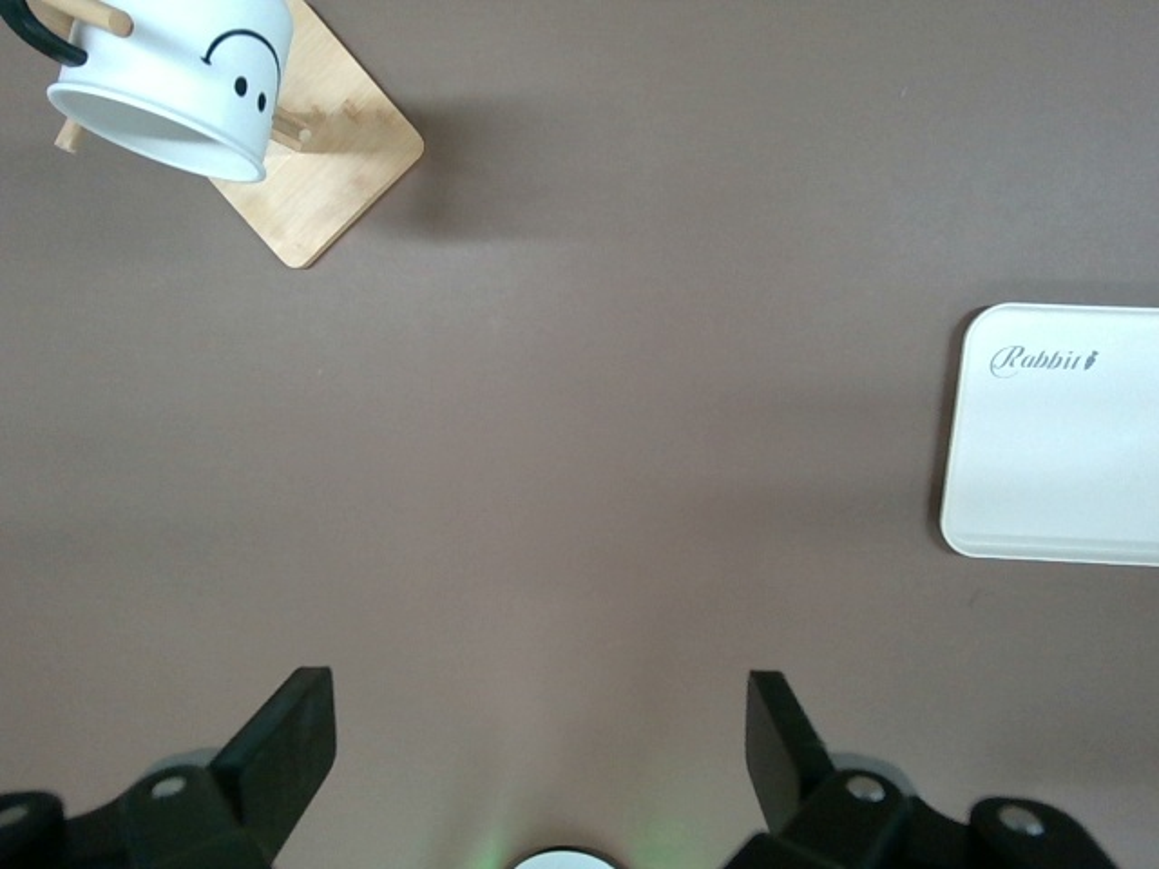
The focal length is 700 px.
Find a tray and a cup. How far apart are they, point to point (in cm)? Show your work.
Tray: pixel (1053, 469), depth ~ 60.5 cm
Cup: pixel (183, 89), depth ~ 31.6 cm
Difference across the image ~ 61.7 cm
Depth difference = 60.5 - 31.6 = 28.9 cm
Straight-line distance = sqrt(difference across the image**2 + depth difference**2) = sqrt(61.7**2 + 28.9**2) = 68.1 cm
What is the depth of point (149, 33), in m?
0.305
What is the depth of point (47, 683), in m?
0.702
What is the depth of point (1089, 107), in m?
0.558
